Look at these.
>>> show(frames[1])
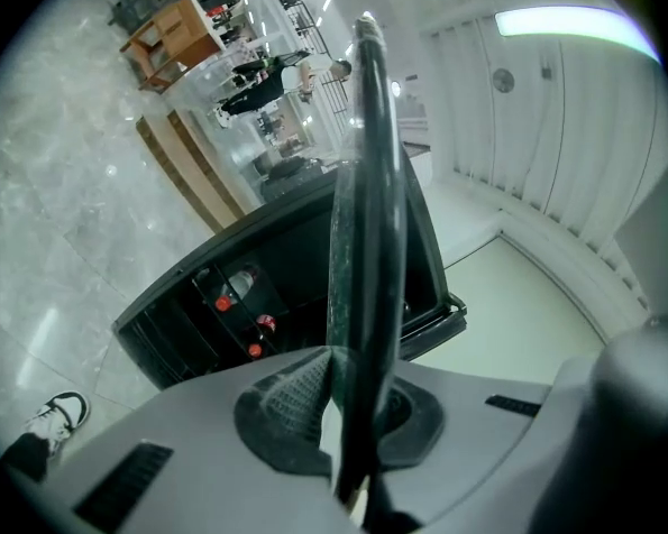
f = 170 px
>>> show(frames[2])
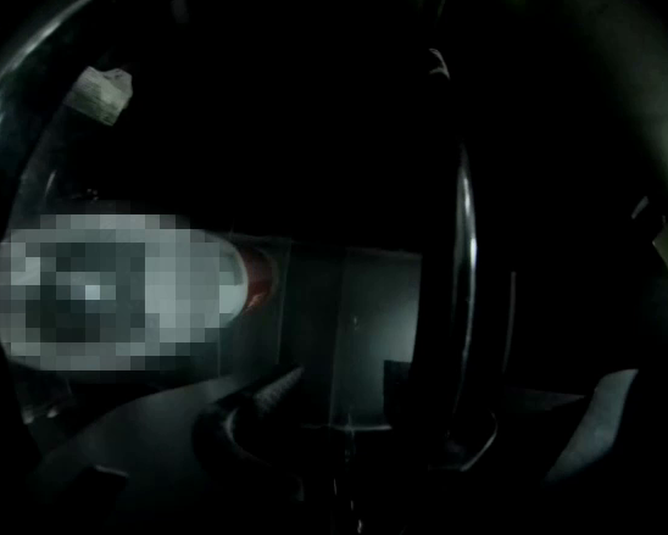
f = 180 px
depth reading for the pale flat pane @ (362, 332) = 25.7 centimeters
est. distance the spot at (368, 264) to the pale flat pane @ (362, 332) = 10.1 centimeters
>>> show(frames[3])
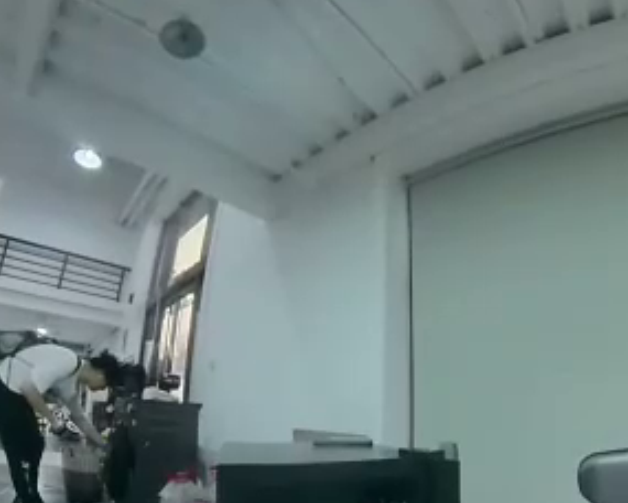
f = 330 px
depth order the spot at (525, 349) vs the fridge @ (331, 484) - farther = the spot at (525, 349)
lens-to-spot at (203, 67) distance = 216.9 centimeters
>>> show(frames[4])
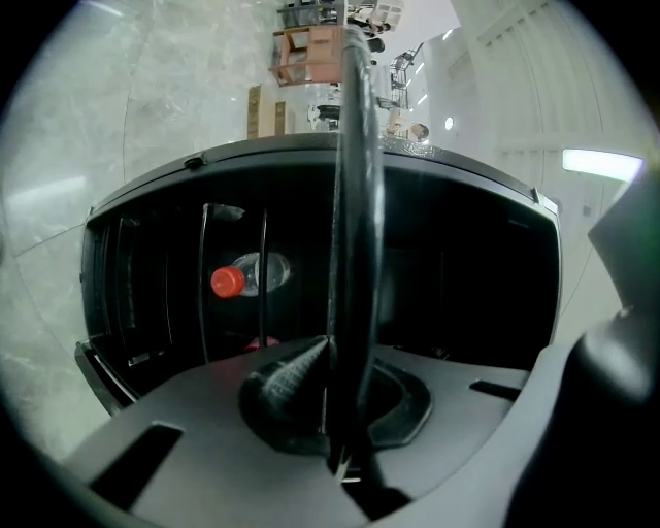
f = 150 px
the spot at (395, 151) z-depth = 12.4 centimeters
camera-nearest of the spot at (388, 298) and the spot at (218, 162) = the spot at (218, 162)
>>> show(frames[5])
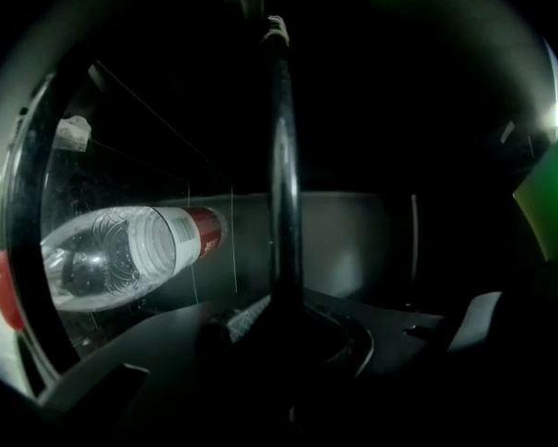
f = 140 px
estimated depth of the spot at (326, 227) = 27.5 centimeters
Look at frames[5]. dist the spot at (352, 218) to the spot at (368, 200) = 5.8 centimeters
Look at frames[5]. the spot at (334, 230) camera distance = 27.5 centimeters
